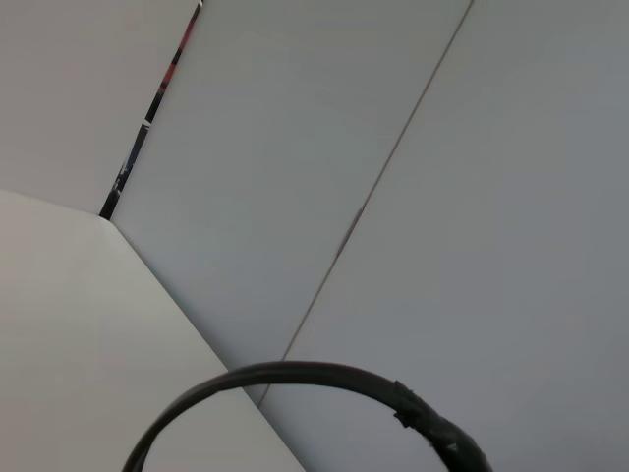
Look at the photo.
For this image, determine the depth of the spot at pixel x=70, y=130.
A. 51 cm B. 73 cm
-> B
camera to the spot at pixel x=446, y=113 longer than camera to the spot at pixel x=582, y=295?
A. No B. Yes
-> B
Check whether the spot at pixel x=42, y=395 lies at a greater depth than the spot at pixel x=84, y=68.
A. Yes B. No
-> B
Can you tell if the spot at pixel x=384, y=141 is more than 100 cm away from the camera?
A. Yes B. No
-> B
